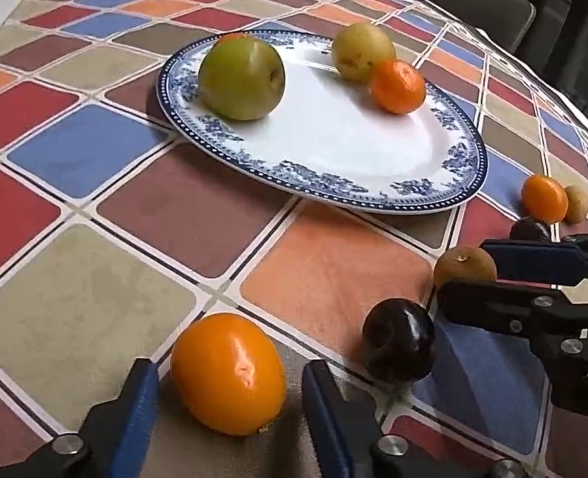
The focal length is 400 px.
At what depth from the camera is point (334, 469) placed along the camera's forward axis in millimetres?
77

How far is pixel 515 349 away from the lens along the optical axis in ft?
0.526

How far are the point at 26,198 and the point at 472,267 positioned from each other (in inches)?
7.79

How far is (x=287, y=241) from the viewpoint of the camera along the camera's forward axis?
171 millimetres

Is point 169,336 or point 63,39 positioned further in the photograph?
point 63,39

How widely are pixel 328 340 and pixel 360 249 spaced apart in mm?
50

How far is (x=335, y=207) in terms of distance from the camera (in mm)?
192

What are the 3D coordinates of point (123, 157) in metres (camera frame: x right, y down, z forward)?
(-0.084, -0.042, 0.186)

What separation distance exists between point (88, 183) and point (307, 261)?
0.351 feet

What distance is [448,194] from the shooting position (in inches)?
7.93

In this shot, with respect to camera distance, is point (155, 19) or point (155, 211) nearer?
point (155, 211)

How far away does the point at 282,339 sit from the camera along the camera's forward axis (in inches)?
5.49

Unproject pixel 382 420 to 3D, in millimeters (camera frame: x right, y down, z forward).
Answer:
(32, 61, 127)

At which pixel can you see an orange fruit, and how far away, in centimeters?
[228, 374], 10.0 centimeters

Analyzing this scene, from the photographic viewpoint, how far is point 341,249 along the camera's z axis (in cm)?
17.4

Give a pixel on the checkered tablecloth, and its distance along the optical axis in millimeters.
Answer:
(78, 308), 128 millimeters

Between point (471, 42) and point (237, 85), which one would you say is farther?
point (471, 42)

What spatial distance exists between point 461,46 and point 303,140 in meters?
0.434

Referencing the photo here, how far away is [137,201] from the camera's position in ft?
0.550
